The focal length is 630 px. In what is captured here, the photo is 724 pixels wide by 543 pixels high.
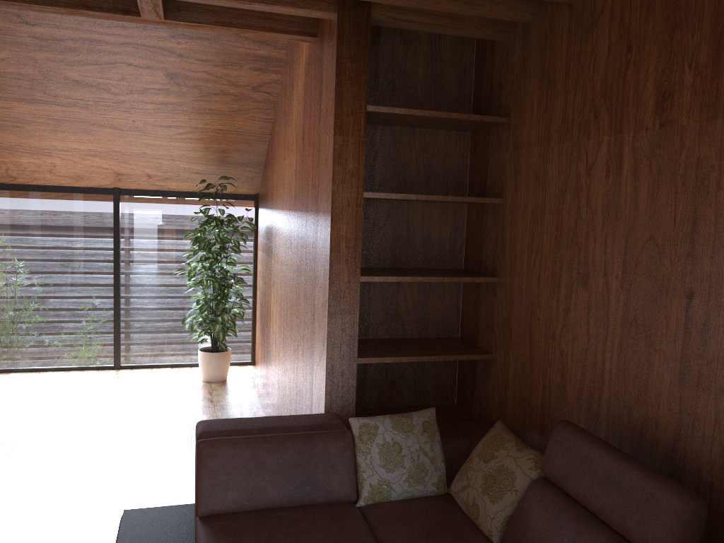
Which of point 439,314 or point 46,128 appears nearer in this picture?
point 439,314

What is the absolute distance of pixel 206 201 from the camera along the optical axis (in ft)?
18.1

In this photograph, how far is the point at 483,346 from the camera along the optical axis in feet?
10.4

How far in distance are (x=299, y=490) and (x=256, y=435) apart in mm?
271

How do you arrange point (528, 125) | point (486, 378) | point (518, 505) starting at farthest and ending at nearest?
point (486, 378) → point (528, 125) → point (518, 505)

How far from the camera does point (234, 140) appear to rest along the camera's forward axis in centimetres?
486

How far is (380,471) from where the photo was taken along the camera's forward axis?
2.49 meters

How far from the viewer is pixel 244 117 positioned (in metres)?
4.63

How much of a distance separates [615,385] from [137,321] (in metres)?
4.36

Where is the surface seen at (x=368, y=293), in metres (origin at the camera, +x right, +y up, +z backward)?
(-0.02, -0.09, -3.29)

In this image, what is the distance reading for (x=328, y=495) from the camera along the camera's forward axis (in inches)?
96.2

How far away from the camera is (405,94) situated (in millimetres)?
3225

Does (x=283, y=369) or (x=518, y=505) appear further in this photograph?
(x=283, y=369)

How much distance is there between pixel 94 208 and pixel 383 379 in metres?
3.25

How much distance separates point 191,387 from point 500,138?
3.23 metres

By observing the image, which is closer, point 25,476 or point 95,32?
point 25,476

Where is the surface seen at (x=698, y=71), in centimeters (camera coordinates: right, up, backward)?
(97, 60, -185)

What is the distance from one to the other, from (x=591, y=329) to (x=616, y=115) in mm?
775

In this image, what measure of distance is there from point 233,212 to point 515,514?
4072mm

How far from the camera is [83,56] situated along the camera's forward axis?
3.92 meters

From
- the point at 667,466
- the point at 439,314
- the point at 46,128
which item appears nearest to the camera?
the point at 667,466

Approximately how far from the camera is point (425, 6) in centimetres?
255

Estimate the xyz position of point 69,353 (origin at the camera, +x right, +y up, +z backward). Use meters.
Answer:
(-2.57, -0.67, -5.33)
